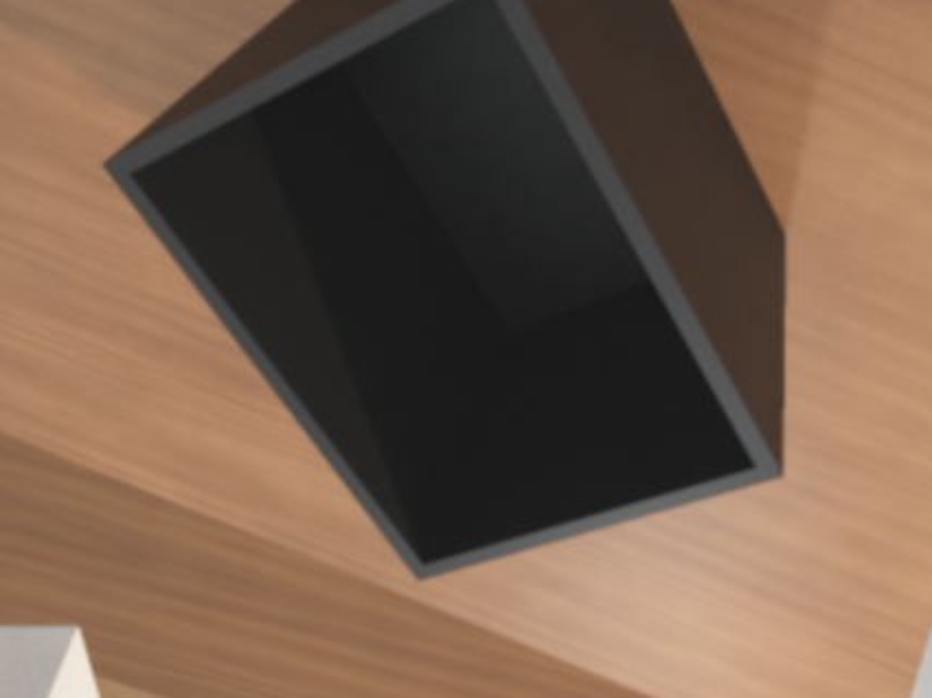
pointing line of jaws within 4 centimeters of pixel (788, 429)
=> no
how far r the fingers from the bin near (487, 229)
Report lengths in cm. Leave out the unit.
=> 14.4
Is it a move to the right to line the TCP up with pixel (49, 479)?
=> no
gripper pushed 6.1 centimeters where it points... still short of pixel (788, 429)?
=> yes
